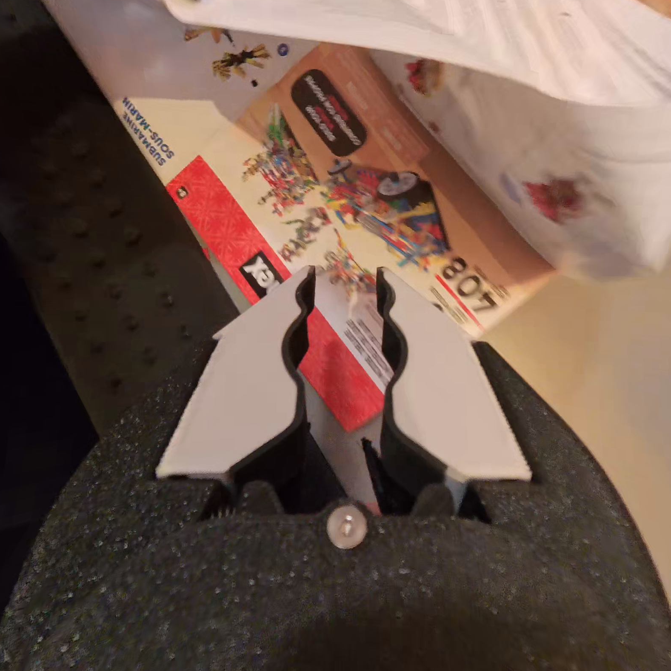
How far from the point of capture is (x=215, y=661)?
4.3 centimetres

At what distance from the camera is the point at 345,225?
0.641 ft

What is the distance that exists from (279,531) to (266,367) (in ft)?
0.132

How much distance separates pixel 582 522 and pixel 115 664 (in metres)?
0.067

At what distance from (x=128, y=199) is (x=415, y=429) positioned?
0.696ft

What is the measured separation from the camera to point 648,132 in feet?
0.304

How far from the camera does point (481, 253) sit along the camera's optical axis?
7.22 inches

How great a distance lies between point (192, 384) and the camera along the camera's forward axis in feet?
0.272

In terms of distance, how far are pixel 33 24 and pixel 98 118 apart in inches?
3.22

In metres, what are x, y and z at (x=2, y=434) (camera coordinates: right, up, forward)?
(-0.160, -0.046, 0.177)

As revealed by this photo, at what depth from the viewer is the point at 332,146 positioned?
0.641 ft

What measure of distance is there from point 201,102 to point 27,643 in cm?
25.2

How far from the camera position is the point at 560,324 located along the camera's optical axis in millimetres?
179

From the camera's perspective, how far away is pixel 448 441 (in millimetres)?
69

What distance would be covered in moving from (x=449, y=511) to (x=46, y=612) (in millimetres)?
59

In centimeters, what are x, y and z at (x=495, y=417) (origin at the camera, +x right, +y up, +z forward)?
(3.4, -1.7, 7.4)

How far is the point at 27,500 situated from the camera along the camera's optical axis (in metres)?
0.183

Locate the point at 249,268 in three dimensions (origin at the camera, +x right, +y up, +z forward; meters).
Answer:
(-0.050, 0.041, 0.204)
